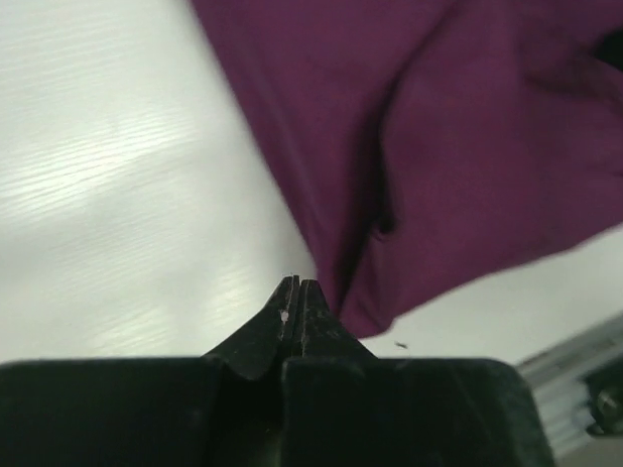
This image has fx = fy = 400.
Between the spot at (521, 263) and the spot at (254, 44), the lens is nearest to the spot at (254, 44).
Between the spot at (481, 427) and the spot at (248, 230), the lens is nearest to the spot at (481, 427).
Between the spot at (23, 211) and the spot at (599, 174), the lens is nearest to the spot at (23, 211).
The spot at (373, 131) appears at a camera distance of 25.4 centimeters.
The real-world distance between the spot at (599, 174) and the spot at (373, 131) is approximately 21.8 centimeters.
